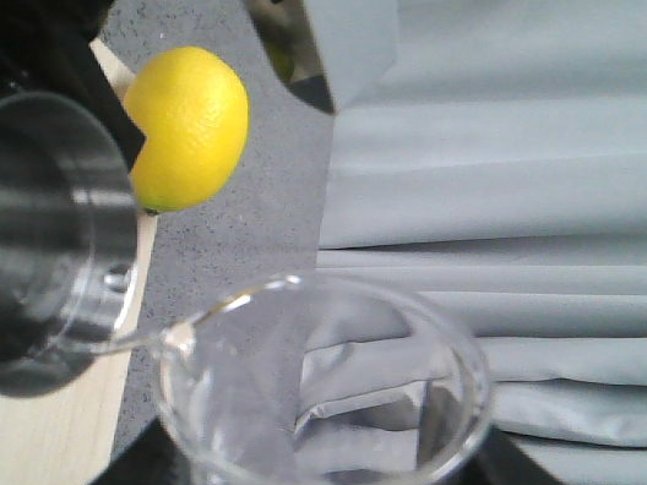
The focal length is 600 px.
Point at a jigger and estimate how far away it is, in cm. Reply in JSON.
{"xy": [26, 235], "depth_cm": 10.8}
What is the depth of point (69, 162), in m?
0.109
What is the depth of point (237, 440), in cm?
12.8
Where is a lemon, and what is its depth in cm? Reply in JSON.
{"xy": [185, 126], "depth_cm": 28.3}
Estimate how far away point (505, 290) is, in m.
0.596
